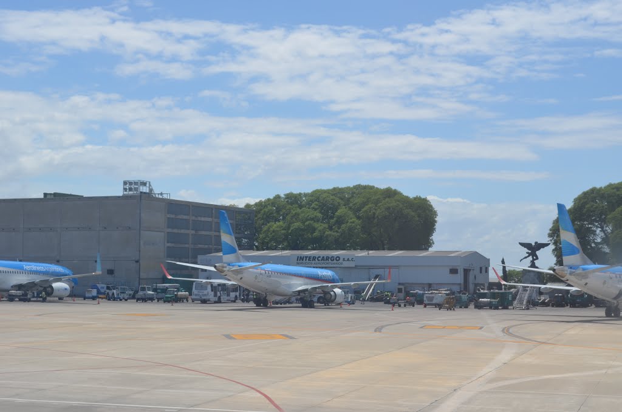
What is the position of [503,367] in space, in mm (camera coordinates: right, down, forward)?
(6299, 5287, 23109)

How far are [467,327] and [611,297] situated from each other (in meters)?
19.5

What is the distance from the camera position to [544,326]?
45031mm

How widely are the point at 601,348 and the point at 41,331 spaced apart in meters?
26.5

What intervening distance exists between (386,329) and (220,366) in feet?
61.7

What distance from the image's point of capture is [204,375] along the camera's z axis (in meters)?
20.6

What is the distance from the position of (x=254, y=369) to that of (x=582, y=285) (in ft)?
126

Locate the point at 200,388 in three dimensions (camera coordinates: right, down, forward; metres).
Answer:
(-2.85, 4.69, 18.19)

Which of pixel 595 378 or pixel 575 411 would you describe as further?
pixel 595 378

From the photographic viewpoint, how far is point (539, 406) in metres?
16.2

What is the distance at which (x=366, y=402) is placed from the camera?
16.7 m

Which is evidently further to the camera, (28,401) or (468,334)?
(468,334)

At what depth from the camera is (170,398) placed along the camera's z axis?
54.7 ft

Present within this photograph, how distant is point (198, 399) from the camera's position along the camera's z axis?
653 inches

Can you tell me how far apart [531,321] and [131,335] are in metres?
29.9

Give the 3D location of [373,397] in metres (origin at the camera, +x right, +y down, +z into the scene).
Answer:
(1.54, 4.70, 17.36)

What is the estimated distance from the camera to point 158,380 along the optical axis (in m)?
19.6

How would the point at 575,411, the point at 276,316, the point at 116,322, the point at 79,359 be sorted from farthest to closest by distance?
the point at 276,316
the point at 116,322
the point at 79,359
the point at 575,411

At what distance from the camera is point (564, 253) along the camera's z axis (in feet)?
171

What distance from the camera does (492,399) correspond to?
56.3ft

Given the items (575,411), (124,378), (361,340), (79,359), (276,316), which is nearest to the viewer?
(575,411)

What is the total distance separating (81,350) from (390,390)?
13.7m

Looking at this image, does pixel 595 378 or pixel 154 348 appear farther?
pixel 154 348
